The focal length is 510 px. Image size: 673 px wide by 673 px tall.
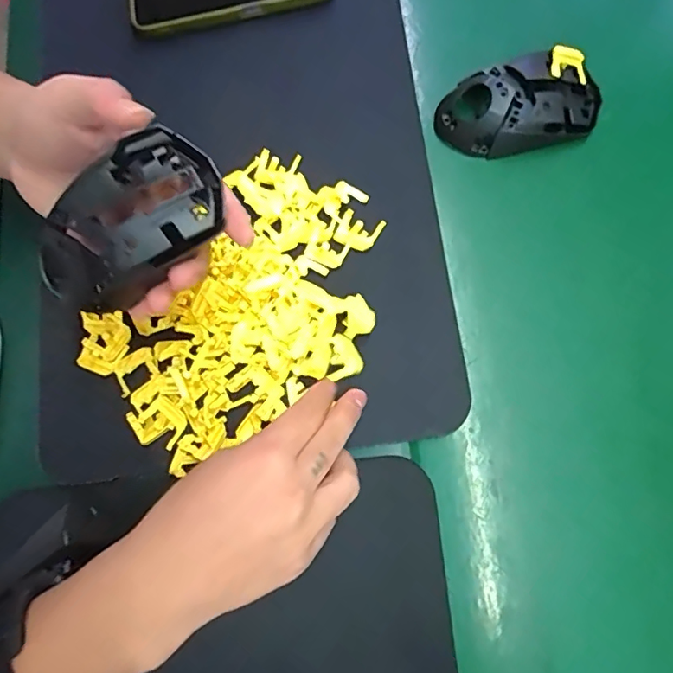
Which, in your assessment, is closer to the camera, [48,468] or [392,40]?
[48,468]

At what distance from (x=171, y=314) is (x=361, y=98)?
0.229 meters

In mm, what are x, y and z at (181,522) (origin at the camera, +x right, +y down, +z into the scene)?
(-76, 92, 253)

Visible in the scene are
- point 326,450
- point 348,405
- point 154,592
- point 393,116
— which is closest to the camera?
point 154,592

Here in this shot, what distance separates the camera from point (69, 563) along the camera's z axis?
11.30 inches

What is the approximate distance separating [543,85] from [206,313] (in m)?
0.286

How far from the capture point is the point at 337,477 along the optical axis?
0.953 feet

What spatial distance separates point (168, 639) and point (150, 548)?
0.043 metres

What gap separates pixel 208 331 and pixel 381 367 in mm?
121

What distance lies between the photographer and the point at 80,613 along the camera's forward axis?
0.245 m

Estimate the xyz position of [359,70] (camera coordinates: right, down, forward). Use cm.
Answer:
(1.8, -21.4, 41.5)

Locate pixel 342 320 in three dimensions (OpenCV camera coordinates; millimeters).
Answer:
(4, -11, 346)

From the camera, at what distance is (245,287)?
13.28 inches

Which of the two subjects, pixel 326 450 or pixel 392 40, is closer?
pixel 326 450

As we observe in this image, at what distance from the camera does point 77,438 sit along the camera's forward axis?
1.166 ft

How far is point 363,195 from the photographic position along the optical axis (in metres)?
0.370

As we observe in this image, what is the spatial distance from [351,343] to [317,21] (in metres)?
0.274

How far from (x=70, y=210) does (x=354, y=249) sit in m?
0.179

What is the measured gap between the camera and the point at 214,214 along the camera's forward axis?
0.262m

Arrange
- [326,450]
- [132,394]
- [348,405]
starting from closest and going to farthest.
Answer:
1. [326,450]
2. [348,405]
3. [132,394]

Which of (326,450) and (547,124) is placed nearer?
(326,450)

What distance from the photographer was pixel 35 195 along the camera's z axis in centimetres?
30.4

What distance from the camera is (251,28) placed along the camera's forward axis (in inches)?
16.48
